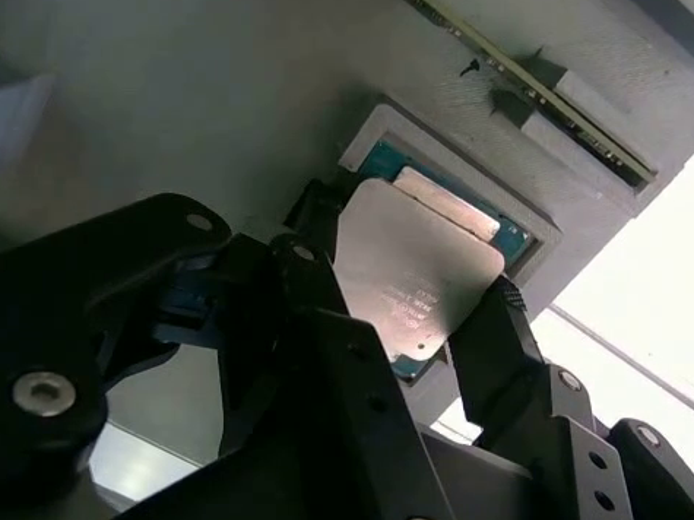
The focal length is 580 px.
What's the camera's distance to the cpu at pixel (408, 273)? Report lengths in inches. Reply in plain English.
Close to 5.7 in.

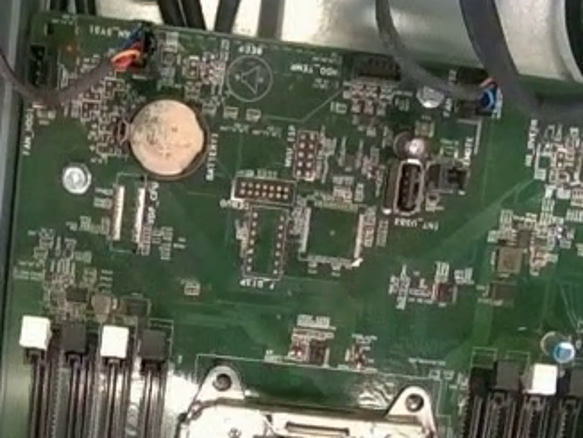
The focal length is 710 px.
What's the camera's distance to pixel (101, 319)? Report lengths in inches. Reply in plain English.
Close to 7.9 in.

